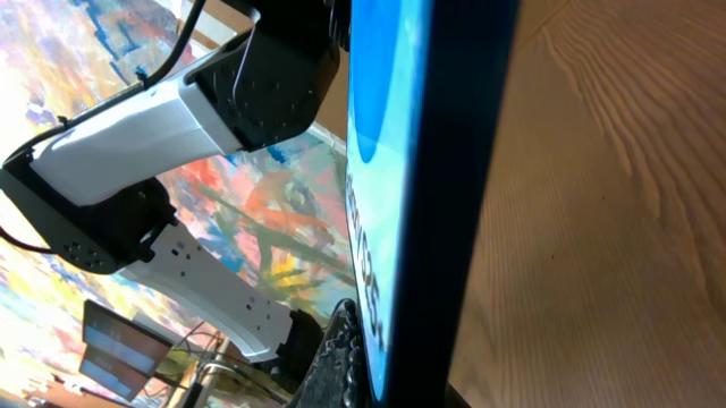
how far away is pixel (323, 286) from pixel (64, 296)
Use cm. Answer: Looks like 138.4 centimeters.
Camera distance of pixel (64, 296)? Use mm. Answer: It's roughly 1784 millimeters from the lens.
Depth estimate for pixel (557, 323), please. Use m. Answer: Pixel (557, 323) sits about 0.332 meters away.
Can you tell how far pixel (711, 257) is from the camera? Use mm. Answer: About 259 millimeters from the camera.
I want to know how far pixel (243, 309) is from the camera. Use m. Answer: Somewhere near 0.414 meters.
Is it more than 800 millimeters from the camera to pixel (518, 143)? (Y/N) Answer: N
